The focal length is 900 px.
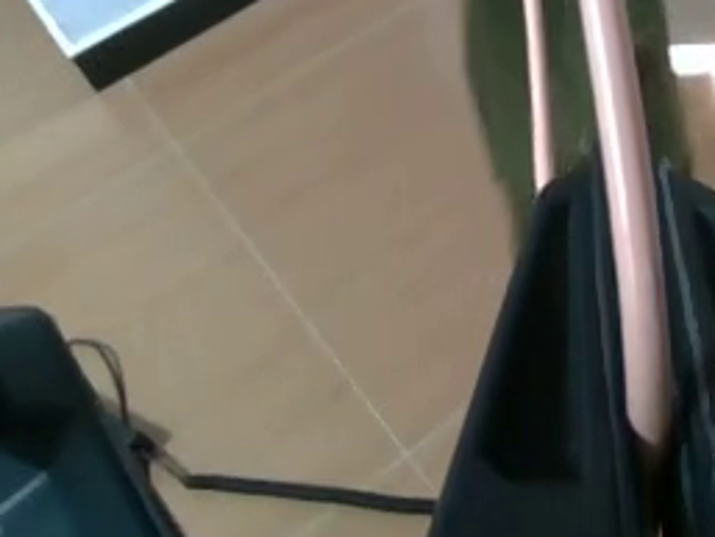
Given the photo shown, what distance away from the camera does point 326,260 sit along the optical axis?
1437 mm

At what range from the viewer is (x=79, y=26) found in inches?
73.81

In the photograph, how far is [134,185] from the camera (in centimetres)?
168.3

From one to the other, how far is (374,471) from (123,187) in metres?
0.753

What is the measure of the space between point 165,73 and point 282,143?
1.158 ft

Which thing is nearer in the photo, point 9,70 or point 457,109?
point 457,109

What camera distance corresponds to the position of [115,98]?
1.834 metres

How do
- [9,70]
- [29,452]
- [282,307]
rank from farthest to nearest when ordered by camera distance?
[9,70] > [282,307] > [29,452]

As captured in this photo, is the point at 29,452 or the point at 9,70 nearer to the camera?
the point at 29,452

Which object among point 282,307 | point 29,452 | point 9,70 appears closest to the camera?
point 29,452

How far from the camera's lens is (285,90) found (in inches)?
65.95

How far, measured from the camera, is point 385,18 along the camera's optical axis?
5.508 feet

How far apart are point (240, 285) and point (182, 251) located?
0.458 ft

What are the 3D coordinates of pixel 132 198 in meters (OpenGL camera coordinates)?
(-0.369, 0.120, -1.668)

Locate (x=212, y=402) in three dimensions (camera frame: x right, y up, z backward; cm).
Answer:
(-19.5, -18.9, -137.8)

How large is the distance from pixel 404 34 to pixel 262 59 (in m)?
0.277

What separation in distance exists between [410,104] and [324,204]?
22.8 cm

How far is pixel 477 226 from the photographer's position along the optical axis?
4.460 ft

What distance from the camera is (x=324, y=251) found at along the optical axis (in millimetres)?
1449

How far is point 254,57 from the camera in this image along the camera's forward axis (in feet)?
5.769

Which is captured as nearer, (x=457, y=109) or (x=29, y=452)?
(x=29, y=452)

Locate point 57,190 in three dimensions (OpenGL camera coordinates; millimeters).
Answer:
(-512, 139, -1751)

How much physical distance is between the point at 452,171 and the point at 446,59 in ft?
0.833
